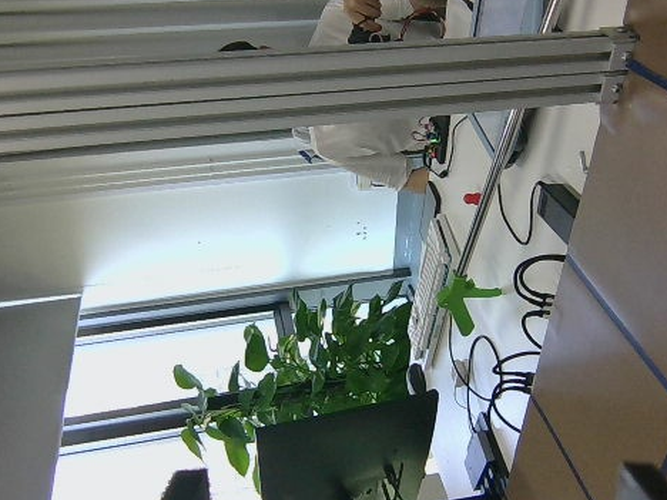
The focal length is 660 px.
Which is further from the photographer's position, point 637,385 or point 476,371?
point 476,371

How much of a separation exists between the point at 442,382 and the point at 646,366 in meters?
0.953

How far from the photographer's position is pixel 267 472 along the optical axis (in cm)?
115.3

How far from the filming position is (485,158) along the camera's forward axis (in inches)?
44.80

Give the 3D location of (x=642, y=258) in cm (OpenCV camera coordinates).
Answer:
(29.5, 0.8, 62.2)

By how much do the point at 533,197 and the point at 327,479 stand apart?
624 millimetres

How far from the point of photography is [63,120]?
20.57 inches

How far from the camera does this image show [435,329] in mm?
1518

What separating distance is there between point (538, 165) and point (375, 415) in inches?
19.44

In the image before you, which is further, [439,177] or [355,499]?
[439,177]

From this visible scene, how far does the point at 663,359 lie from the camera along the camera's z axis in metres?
0.607

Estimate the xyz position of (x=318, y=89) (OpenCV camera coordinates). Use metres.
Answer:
(-0.012, -0.133, 0.548)

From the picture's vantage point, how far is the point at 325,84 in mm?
548

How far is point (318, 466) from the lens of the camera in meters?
1.172

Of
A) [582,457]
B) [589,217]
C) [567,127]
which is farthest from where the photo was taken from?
[567,127]

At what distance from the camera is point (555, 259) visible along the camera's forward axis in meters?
0.834

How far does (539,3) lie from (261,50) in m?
0.459

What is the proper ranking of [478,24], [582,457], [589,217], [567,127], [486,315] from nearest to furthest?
[589,217], [582,457], [567,127], [478,24], [486,315]

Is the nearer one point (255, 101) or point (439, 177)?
point (255, 101)

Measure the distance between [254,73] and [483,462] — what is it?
0.983 meters

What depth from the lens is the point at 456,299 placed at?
44.46 inches

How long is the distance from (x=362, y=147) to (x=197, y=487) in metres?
1.626

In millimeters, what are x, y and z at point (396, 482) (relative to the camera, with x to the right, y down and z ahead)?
(121, 442, 1263)
